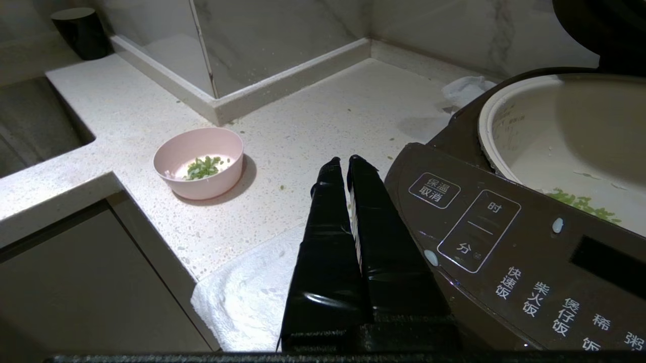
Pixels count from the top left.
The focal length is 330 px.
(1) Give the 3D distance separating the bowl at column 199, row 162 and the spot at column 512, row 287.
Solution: Best guess: 45.1 cm.
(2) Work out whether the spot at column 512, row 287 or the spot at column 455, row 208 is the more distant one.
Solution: It would be the spot at column 455, row 208.
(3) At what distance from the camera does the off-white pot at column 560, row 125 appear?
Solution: Estimated at 32.7 cm.
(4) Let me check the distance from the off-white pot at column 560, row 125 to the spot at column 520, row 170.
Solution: Looks like 5.8 cm.
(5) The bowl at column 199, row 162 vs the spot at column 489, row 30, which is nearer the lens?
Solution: That would be the bowl at column 199, row 162.
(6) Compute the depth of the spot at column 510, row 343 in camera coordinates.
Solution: Approximately 12.3 cm.
